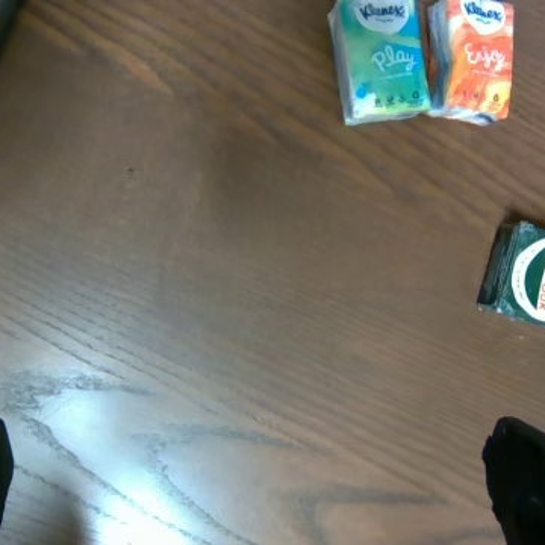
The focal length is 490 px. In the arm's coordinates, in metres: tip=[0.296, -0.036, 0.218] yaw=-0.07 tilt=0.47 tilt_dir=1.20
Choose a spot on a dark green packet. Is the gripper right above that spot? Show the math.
Dark green packet: at (535, 289)
Going straight down, the gripper lands at: (191, 320)
Error right in the image ≈ 0.225 m
Error up in the image ≈ 0.022 m
Image right, in the arm's axes = (cos(yaw), sin(yaw)) = (cos(-0.07), sin(-0.07)) = (0.998, -0.070)
Image up, in the arm's axes = (-sin(yaw), cos(yaw)) = (0.070, 0.998)
Move = error right × image right + error up × image up = 0.225 × (0.998, -0.070) + 0.022 × (0.070, 0.998) = (0.226, 0.006) m
New position = tip + move = (0.296, -0.036) + (0.226, 0.006) = (0.522, -0.030) m
Length of the move = √(0.226² + 0.006²) = 0.226 m
Lined up (within 0.02 m)? 0.226 ≥ 0.02, so no
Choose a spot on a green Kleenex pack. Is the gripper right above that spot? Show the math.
Green Kleenex pack: at (377, 31)
Going straight down, the gripper lands at: (191, 320)
Error right in the image ≈ 0.111 m
Error up in the image ≈ 0.180 m
Image right, in the arm's axes = (cos(yaw), sin(yaw)) = (cos(-0.07), sin(-0.07)) = (0.998, -0.070)
Image up, in the arm's axes = (-sin(yaw), cos(yaw)) = (0.070, 0.998)
Move = error right × image right + error up × image up = 0.111 × (0.998, -0.070) + 0.180 × (0.070, 0.998) = (0.123, 0.172) m
New position = tip + move = (0.296, -0.036) + (0.123, 0.172) = (0.419, 0.136) m
Length of the move = √(0.123² + 0.172²) = 0.211 m
Lined up (within 0.02 m)? 0.211 ≥ 0.02, so no
